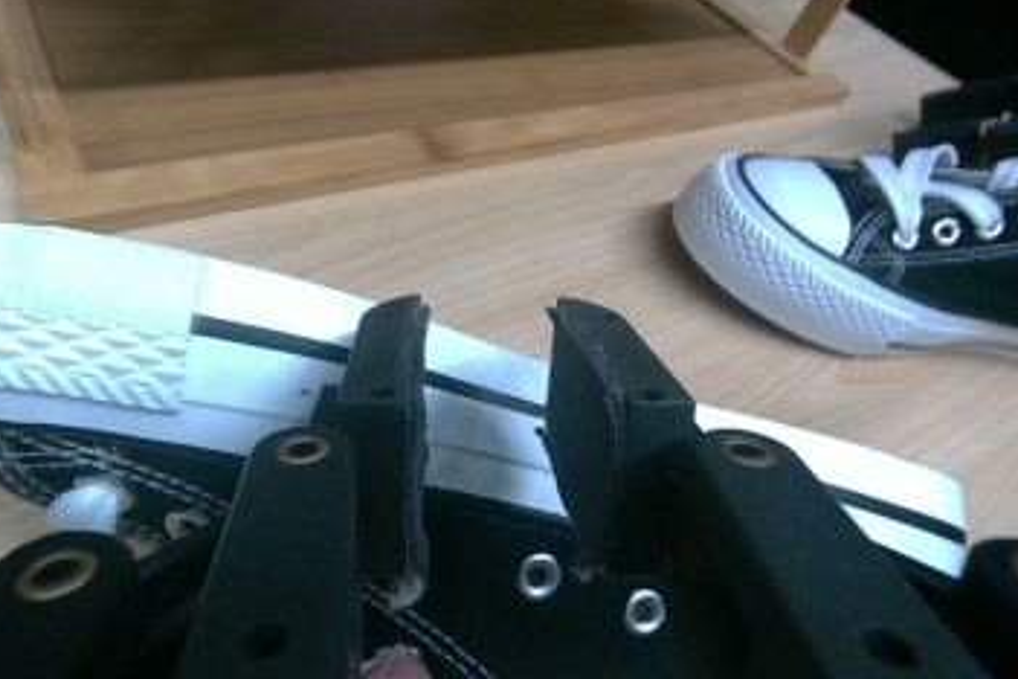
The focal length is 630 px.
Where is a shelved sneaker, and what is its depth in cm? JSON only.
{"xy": [880, 250], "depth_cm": 23.0}
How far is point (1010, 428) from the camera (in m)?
0.250
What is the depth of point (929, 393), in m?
0.253
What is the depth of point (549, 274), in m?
0.249
